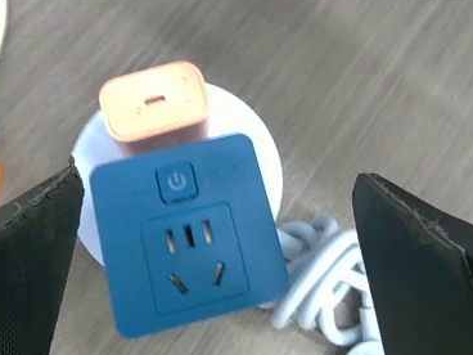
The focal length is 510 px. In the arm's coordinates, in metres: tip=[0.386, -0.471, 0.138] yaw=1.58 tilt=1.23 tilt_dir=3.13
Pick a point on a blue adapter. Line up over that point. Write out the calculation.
Blue adapter: at (190, 247)
Spot straight below the gripper: (217, 199)
Gap right in the image ~ -0.008 m
Gap up in the image ~ -0.016 m
Image right, in the arm's axes = (cos(yaw), sin(yaw)) = (cos(1.58), sin(1.58)) = (-0.009, 1.000)
Image up, in the arm's axes = (-sin(yaw), cos(yaw)) = (-1.000, -0.009)
Move = gap right * image right + gap up * image up = -0.008 * (-0.009, 1.000) + (-0.016) * (-1.000, -0.009) = (0.016, -0.008) m
Goal = tip + move = (0.386, -0.471) + (0.016, -0.008) = (0.402, -0.479) m
Length of the move = sqrt(0.016**2 + (-0.008)**2) = 0.018 m
Lined up before the move (within 0.02 m)? 0.018 < 0.02, so yes
